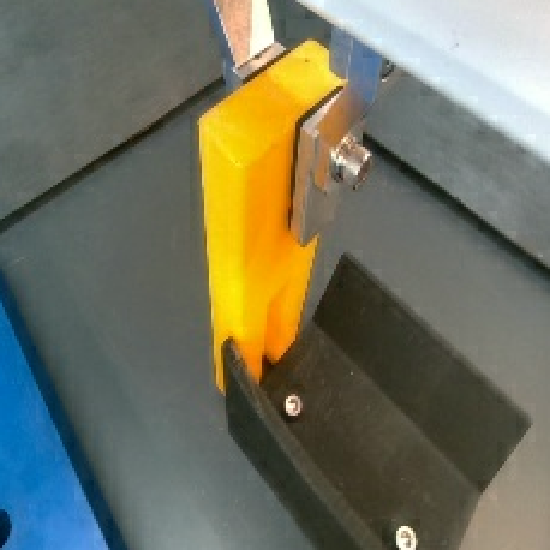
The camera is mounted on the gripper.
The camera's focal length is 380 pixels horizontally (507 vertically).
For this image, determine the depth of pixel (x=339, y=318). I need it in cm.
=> It's roughly 24.2 centimeters from the lens.
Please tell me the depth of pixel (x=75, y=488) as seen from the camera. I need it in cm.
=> 15.5 centimeters.
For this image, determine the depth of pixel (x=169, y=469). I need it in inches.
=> Estimated at 8.2 inches.
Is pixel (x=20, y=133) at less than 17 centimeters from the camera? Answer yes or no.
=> no
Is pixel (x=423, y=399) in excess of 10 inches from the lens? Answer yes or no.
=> no
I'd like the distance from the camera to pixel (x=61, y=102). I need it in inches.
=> Approximately 11.7 inches.
